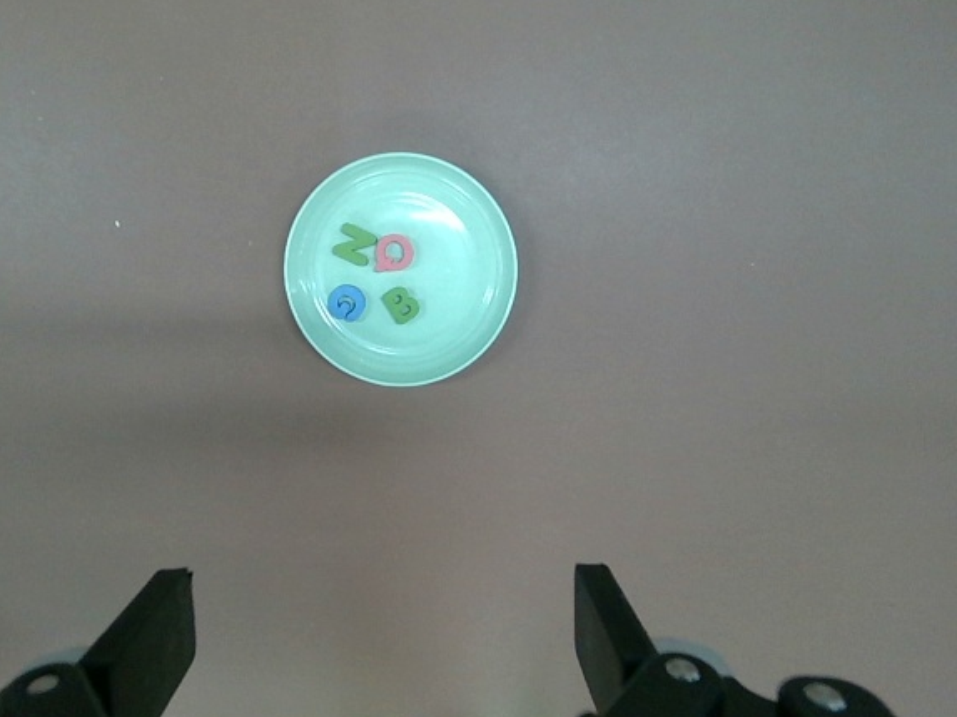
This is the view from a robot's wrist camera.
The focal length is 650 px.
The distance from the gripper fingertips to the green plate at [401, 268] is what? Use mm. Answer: 418
